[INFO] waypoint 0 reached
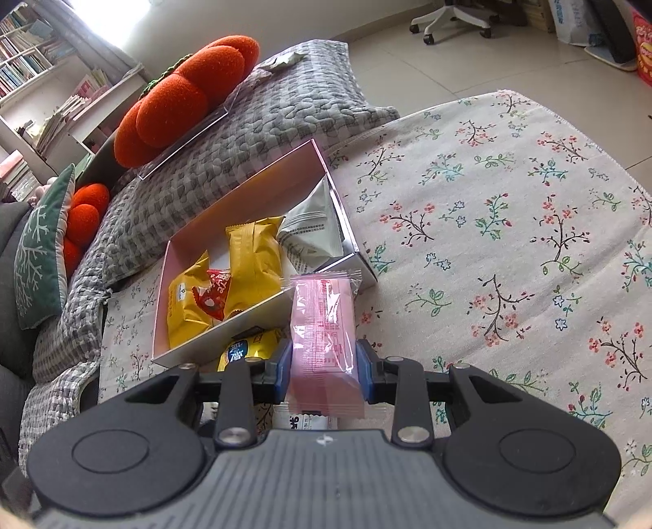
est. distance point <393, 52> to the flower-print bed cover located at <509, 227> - 62.8 inches
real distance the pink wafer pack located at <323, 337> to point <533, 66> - 53.9 inches
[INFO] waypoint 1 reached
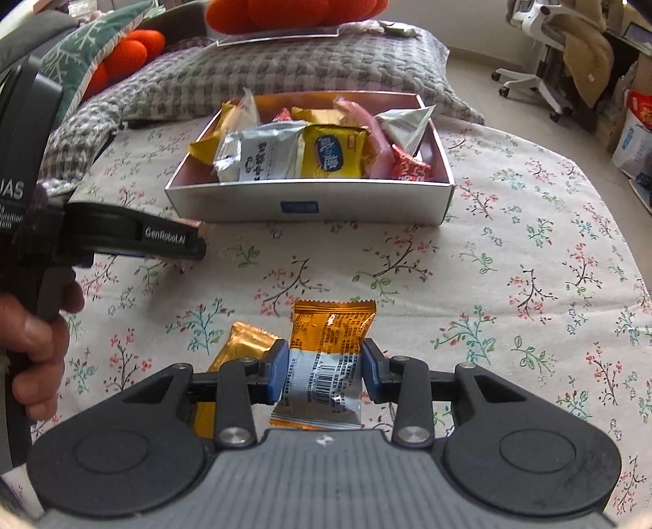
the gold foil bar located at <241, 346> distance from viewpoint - 7.6 inches
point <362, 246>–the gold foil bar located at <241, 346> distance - 4.9 inches
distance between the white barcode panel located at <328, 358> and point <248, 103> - 10.4 inches
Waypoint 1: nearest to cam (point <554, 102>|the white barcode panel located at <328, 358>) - The white barcode panel located at <328, 358>
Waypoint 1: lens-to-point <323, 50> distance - 14.8 inches
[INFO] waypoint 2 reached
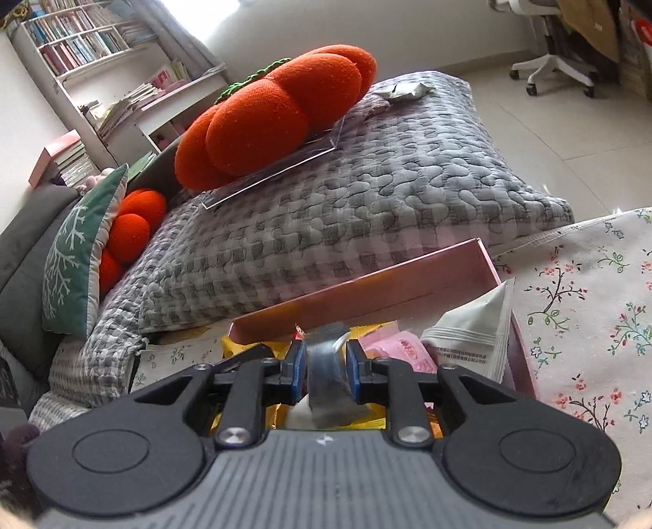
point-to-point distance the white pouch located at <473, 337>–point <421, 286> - 3.5 inches
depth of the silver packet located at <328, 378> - 5.0 inches
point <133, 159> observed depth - 43.9 inches
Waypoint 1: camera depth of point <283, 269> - 9.4 inches
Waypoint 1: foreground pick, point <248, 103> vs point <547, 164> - Point <248, 103>
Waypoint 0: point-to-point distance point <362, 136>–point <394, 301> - 9.1 inches
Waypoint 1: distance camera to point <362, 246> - 9.6 inches
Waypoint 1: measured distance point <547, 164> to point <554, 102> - 56.6 inches
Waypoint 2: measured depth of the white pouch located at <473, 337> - 6.3 inches
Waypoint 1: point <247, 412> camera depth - 2.6 inches
